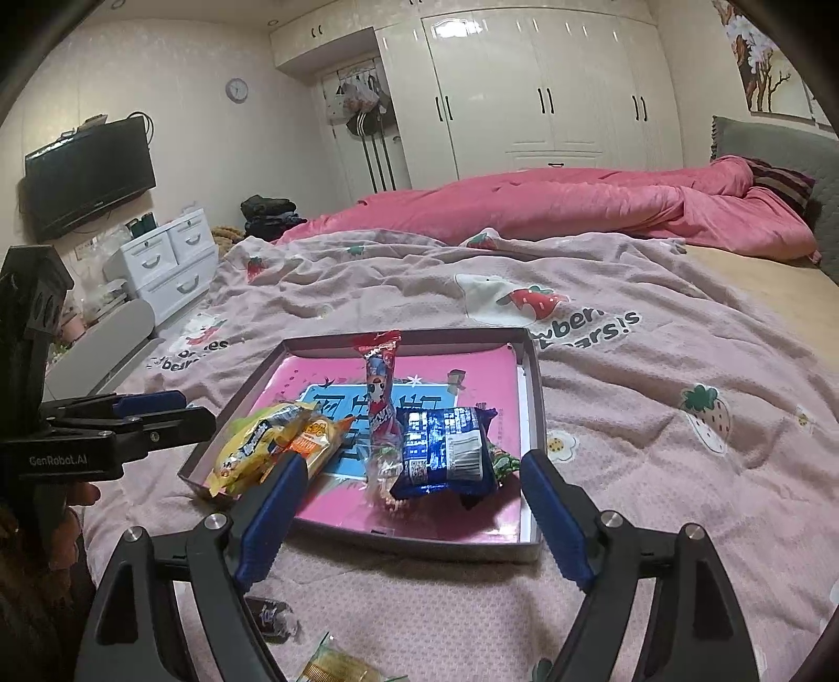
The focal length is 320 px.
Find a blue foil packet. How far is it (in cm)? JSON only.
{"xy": [444, 444], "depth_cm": 18.8}
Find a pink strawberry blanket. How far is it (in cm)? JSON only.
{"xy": [686, 408], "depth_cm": 20.1}
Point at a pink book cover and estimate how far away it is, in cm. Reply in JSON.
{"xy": [485, 377], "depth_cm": 30.7}
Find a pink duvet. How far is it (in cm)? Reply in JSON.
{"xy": [610, 206], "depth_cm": 59.9}
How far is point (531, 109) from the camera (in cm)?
173.6
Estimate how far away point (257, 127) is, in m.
1.81
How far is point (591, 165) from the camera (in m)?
1.88
